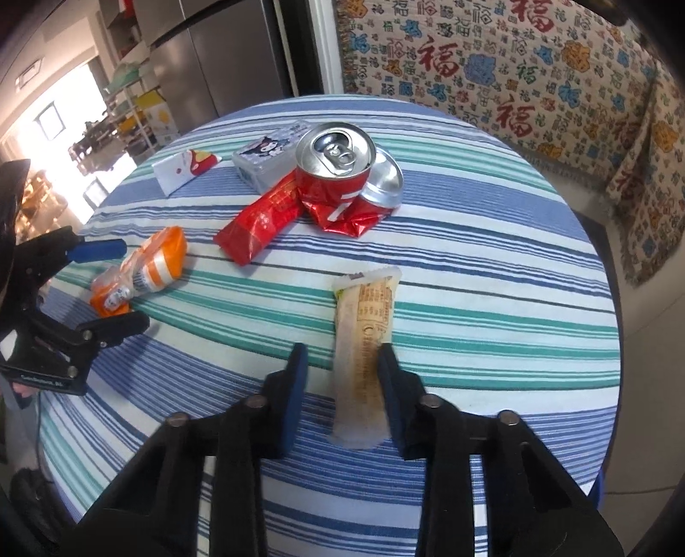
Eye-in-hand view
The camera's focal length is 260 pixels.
**point (513, 89) or point (383, 332) nearer to camera
Use a full sentence.**
Comparing how far point (513, 89) and point (383, 332) are from the camera, the nearer is point (383, 332).

**point (426, 410) or point (268, 350) nearer to camera
Use a full sentence.**
Comparing how far point (426, 410) and point (268, 350) are from the camera, the nearer is point (426, 410).

**point (484, 125) or point (295, 456) nearer to camera
Use a full sentence.**
Comparing how far point (484, 125) and point (295, 456) are from the camera, the nearer is point (295, 456).

**What's the depth of point (201, 251) in this frame? Use a full sentence.**
Point (201, 251) has a depth from the camera of 191mm.

